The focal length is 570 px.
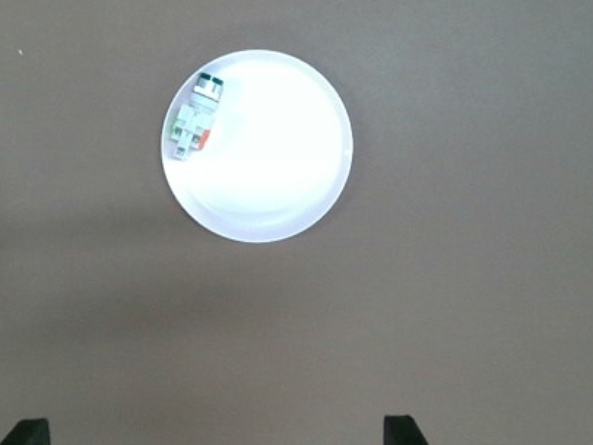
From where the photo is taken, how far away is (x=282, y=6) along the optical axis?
0.544 metres

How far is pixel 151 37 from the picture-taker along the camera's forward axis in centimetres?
54.2

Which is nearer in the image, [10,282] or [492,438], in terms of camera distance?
[10,282]

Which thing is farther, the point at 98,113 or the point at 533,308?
the point at 533,308

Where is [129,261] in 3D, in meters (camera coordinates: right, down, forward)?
(-0.173, 0.041, 0.574)

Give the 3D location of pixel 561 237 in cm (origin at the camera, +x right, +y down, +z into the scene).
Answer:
(26.7, 1.5, 59.0)

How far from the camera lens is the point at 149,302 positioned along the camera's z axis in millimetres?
581

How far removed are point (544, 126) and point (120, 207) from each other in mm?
429

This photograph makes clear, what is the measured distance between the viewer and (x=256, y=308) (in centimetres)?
58.7

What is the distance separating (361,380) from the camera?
604mm

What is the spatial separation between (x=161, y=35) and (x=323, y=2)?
160 millimetres

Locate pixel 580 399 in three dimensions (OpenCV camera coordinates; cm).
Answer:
(29.9, 18.7, 61.8)

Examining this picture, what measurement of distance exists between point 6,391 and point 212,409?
0.739 ft

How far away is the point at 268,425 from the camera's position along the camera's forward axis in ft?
1.992

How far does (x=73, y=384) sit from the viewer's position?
0.591 m

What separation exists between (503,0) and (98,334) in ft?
1.723

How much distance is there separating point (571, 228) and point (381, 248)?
0.629 feet

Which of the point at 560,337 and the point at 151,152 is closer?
the point at 151,152

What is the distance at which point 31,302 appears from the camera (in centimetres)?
57.5

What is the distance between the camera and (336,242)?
580 millimetres

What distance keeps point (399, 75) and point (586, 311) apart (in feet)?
1.021
